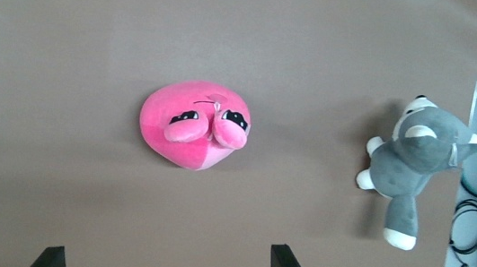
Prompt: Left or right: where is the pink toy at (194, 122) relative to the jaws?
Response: right

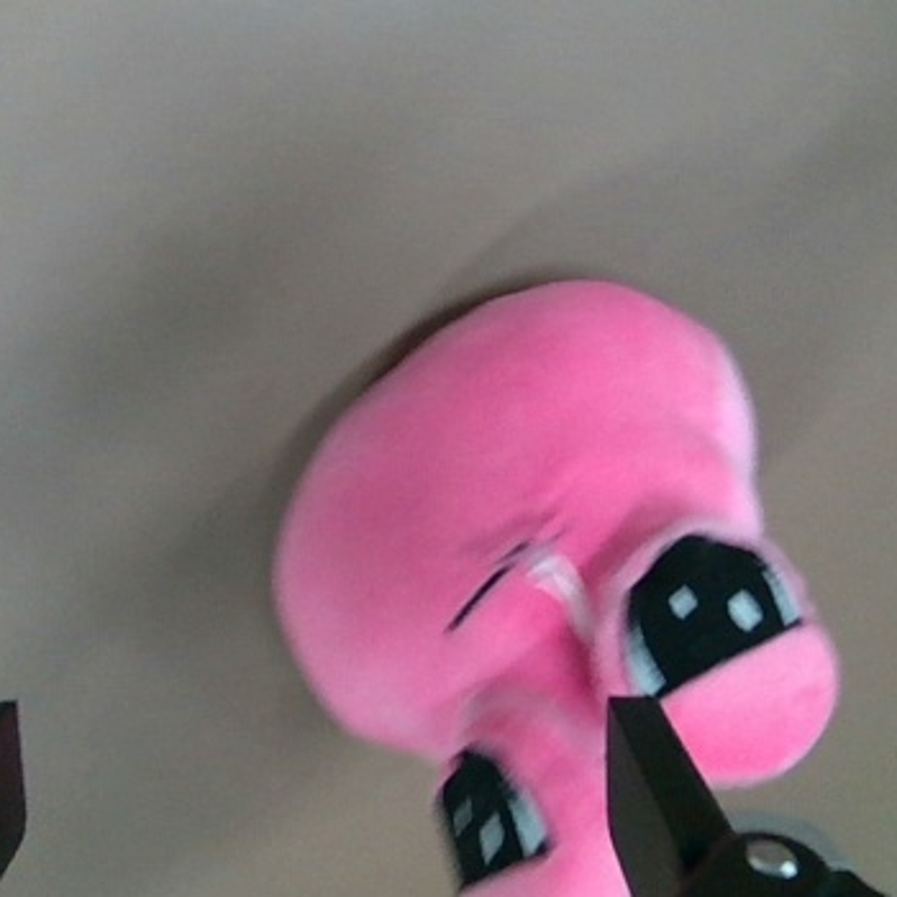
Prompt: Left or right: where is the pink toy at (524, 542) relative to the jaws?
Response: right

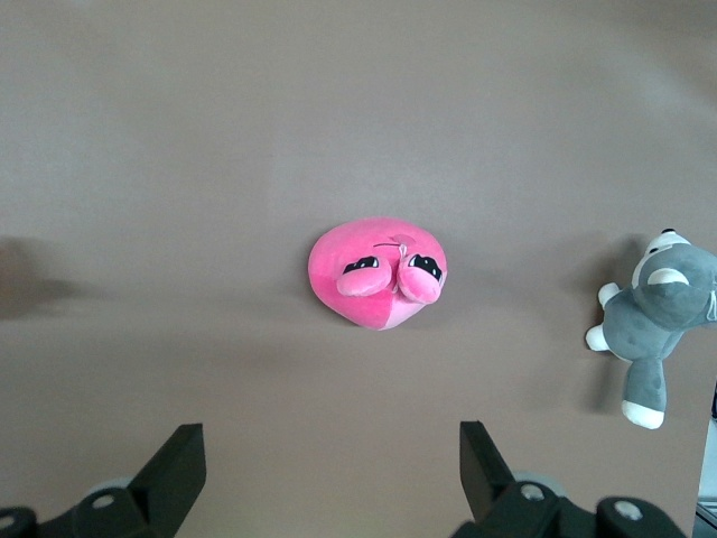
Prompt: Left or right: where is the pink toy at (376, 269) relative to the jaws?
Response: right

